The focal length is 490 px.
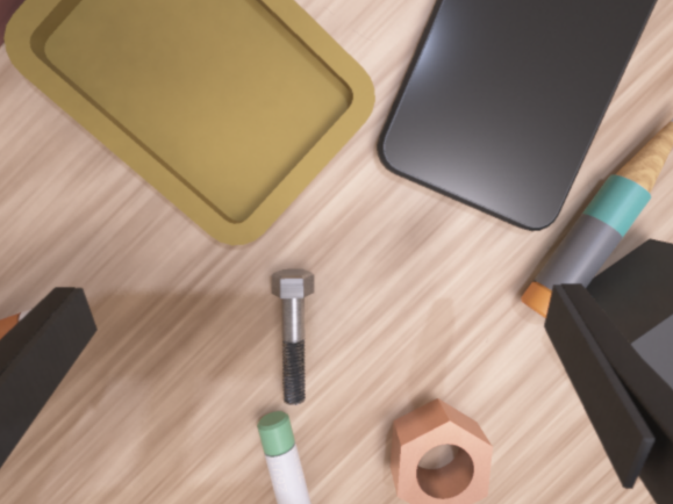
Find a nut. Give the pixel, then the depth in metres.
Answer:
[449, 479], 0.181 metres

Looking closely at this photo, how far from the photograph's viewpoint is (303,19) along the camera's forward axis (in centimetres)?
14.8

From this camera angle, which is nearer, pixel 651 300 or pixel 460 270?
pixel 651 300

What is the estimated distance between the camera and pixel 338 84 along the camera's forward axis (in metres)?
0.159

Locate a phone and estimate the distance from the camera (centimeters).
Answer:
(525, 57), 15.5 centimeters

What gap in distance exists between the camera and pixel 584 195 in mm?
173

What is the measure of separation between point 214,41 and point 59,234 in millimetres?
82

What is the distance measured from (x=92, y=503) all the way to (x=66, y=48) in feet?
0.514

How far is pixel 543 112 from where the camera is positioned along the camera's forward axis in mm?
159

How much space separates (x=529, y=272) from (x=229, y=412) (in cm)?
12.0

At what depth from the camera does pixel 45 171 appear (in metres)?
0.164

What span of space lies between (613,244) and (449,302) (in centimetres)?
5.9

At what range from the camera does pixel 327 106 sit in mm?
161

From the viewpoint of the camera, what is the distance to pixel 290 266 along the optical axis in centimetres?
17.2

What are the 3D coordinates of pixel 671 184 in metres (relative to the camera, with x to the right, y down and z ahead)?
(0.124, -0.025, 0.173)

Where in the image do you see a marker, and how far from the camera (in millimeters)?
(606, 218), 160 millimeters

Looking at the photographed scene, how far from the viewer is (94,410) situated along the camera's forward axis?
0.178 m

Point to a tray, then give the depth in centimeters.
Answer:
(191, 69), 15.7 centimeters

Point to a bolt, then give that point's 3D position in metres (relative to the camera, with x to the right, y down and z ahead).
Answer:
[293, 329], at (-0.014, 0.026, 0.166)

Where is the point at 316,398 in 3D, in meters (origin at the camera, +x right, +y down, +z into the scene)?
(-0.007, 0.053, 0.181)
